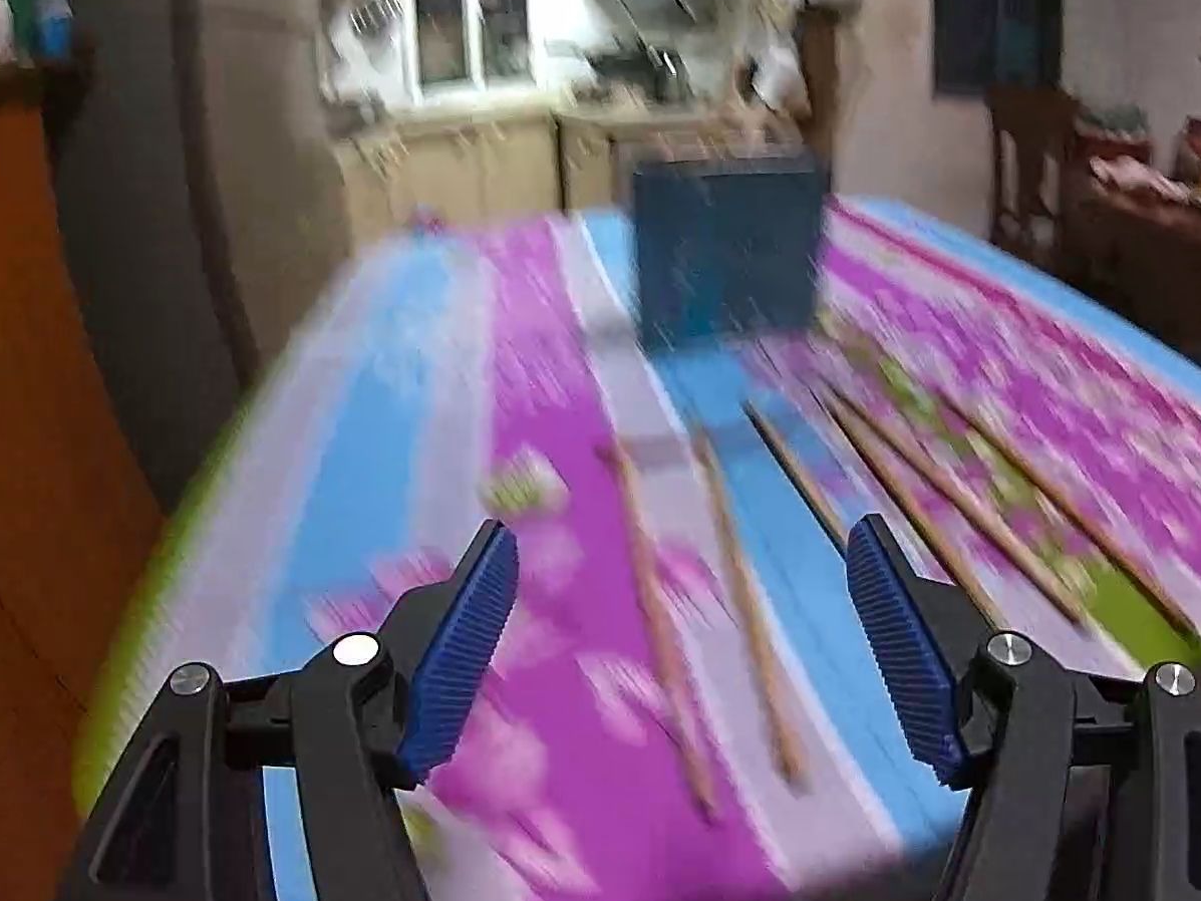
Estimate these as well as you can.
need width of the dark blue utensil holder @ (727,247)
13.5 cm
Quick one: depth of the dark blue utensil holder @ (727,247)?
42.0 cm
